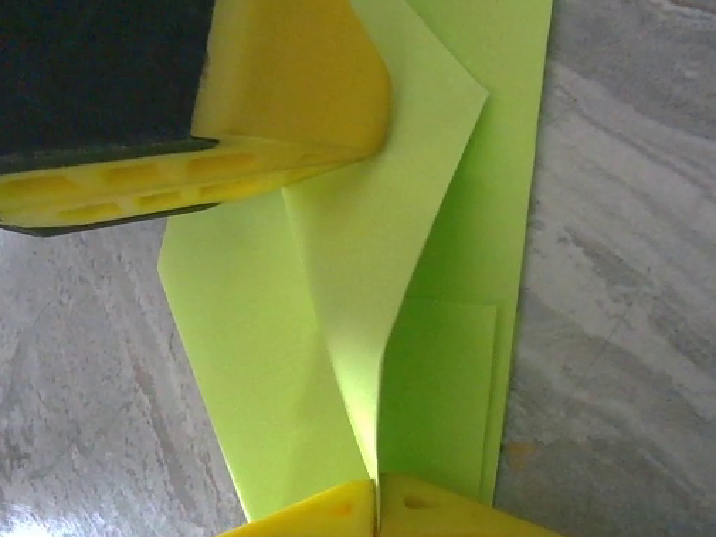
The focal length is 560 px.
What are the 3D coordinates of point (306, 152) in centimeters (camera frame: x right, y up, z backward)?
(-0.8, 1.7, -8.4)

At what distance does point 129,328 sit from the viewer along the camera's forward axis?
0.500ft

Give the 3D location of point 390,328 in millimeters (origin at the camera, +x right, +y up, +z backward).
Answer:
(6, -11, -103)

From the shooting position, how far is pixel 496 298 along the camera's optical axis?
0.09 meters

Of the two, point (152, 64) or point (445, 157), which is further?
point (445, 157)

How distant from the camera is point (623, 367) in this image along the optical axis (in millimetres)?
78

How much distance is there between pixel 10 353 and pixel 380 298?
0.15 m

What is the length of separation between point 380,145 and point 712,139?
0.06 meters

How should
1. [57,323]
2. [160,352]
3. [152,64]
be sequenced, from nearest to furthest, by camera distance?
[152,64]
[160,352]
[57,323]

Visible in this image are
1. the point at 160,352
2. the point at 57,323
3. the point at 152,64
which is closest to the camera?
the point at 152,64

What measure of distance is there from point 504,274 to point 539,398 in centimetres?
2.1

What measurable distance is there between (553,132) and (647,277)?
2.8 centimetres

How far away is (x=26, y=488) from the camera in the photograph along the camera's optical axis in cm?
17.1

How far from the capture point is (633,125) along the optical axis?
8.4cm

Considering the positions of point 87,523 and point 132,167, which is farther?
point 87,523

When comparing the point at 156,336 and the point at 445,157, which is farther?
the point at 156,336

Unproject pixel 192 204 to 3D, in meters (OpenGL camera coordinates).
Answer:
(-0.031, 0.012, -0.107)

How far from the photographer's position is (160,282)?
0.15 metres

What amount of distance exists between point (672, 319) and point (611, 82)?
0.04m

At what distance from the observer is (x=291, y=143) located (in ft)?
0.26

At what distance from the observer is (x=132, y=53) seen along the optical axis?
2.54 inches

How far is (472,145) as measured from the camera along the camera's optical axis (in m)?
0.10

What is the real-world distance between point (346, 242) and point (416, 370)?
0.03m
